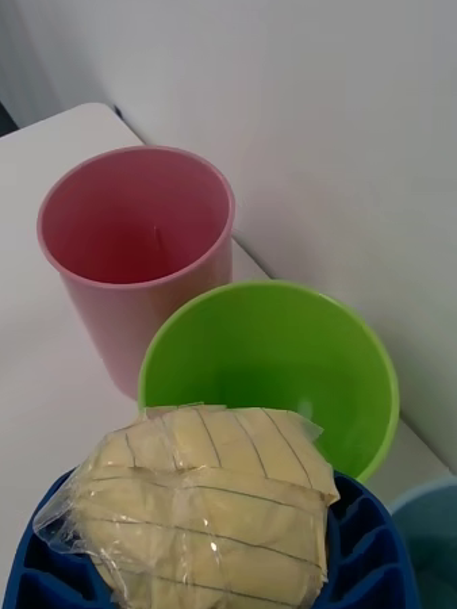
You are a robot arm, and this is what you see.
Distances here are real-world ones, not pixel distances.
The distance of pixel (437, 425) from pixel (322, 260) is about 19.7 centimeters.
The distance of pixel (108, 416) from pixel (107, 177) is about 25.0 centimeters.
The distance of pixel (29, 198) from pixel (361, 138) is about 52.8 centimeters.
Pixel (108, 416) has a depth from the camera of 56.8 centimeters.
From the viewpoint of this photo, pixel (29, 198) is 76.8 centimeters away.
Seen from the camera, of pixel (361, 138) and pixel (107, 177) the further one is pixel (107, 177).
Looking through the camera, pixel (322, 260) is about 56.1 centimeters away.
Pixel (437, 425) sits 52.2 centimeters from the camera.
